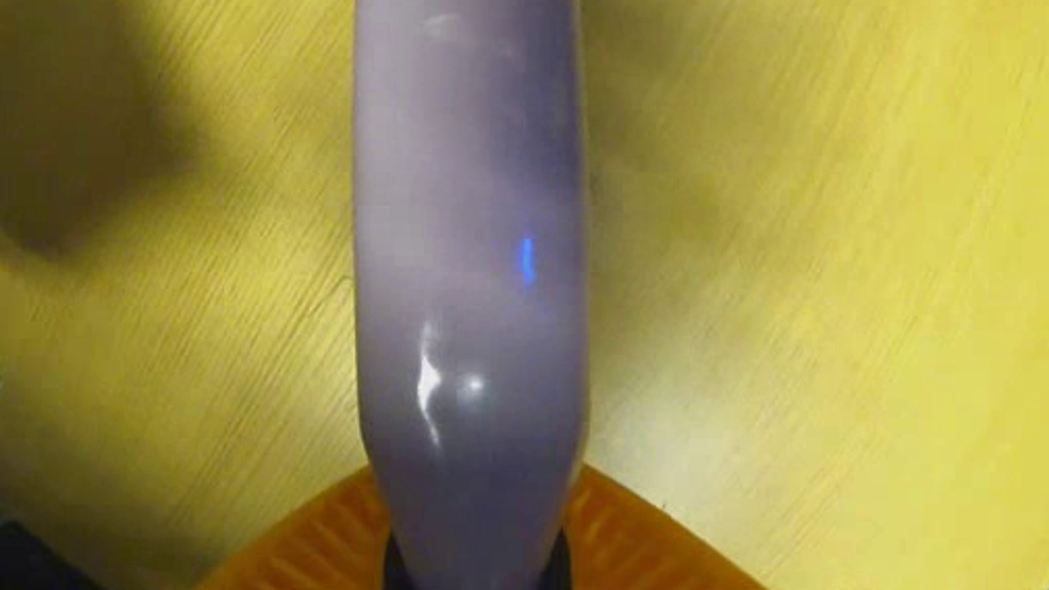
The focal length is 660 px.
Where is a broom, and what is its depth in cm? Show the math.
Pixel: (468, 169)
Opposite edges: (358, 365), (587, 359)
Apparent size = sqrt((587 - 358)**2 + (365 - 359)**2) = 229 px
Actual size ~ 3.2 cm
Depth = focal length * actual size / apparent size = 660 * 3.2 / 229 = 9.2 cm
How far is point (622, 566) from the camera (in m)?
0.09
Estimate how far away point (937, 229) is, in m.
0.13
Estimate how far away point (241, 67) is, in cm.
15.0
